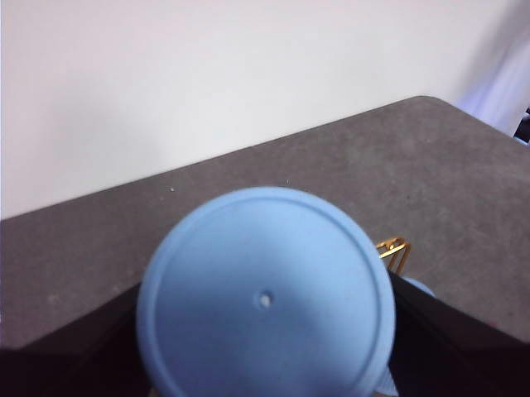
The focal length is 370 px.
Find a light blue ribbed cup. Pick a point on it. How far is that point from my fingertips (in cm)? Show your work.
Where the fingertips would meet: pixel (271, 274), depth ~ 13.3 cm
Light blue ribbed cup: pixel (266, 299), depth ~ 8.7 cm
Ahead = object depth - fingertip depth = 8.7 - 13.3 = -4.6 cm
Right of the fingertips ~ -0.1 cm
Down from the fingertips ~ -0.4 cm
Straight-line distance = sqrt(ahead**2 + right**2 + down**2) = sqrt((-4.6)**2 + (-0.1)**2 + (-0.4)**2) = 4.6 cm
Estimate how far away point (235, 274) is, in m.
0.088
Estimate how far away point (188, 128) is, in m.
0.697
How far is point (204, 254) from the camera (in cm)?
9.0
